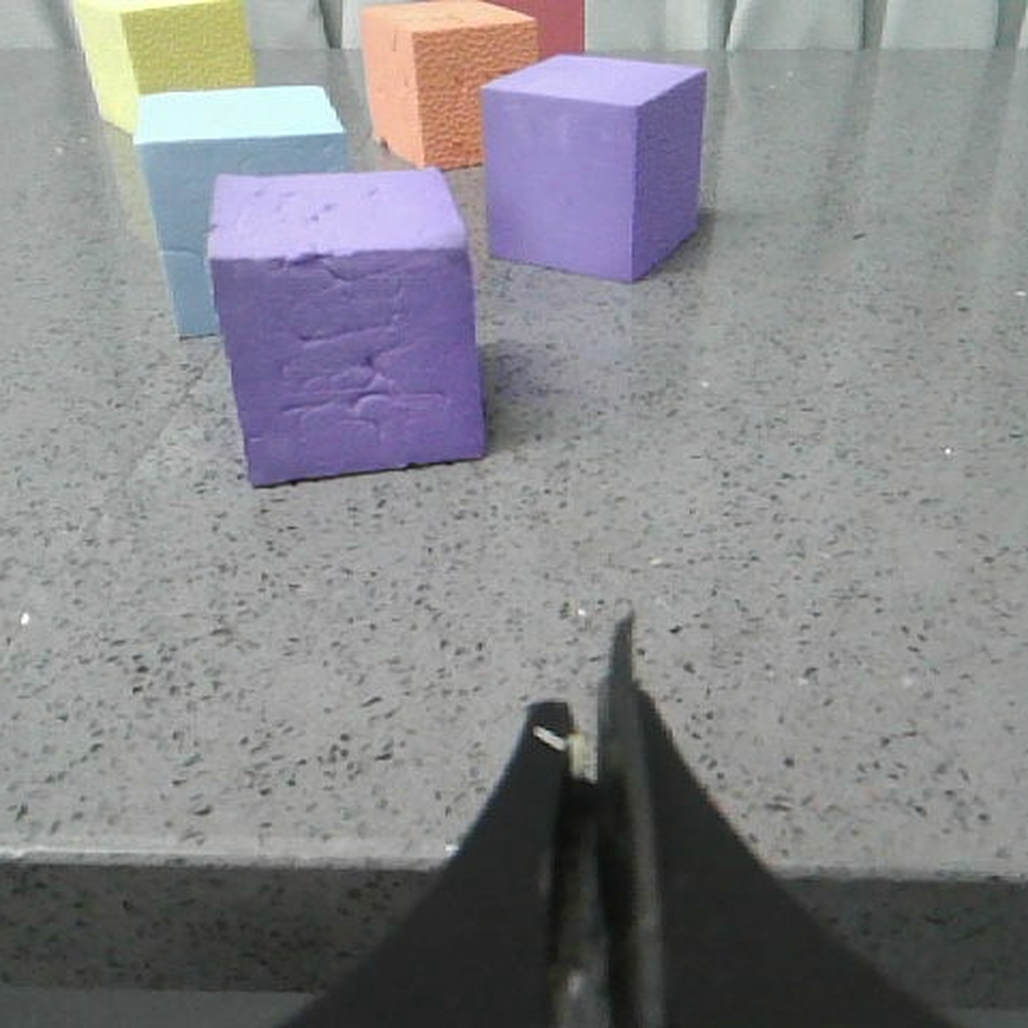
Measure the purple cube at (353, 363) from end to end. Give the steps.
True span ≈ 8.1 cm
Endpoints: (328, 173), (367, 470)
Apparent span = √((367 − 328)² + (470 − 173)²) = 300 px
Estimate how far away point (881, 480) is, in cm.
26.4
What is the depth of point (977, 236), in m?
0.406
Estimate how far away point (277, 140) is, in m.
0.313
